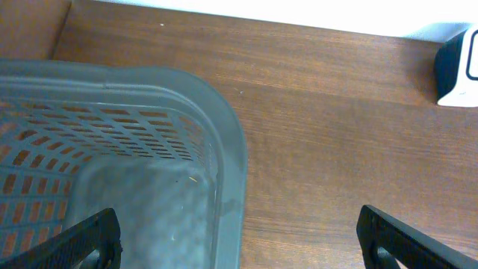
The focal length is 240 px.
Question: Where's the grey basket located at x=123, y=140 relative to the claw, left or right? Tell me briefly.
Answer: Easy: left.

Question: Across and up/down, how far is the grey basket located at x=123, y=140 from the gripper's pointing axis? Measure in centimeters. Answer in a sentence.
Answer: Move 15.5 cm to the left and 7.6 cm down.

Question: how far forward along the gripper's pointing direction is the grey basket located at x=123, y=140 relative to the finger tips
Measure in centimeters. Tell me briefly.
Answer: Around 21.4 cm to go.

